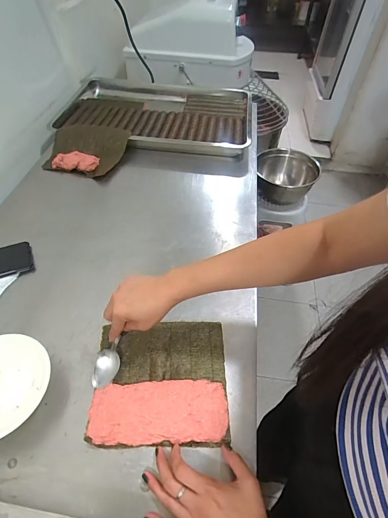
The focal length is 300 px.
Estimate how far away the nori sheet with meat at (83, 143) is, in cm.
83.8
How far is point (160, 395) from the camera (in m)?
0.457
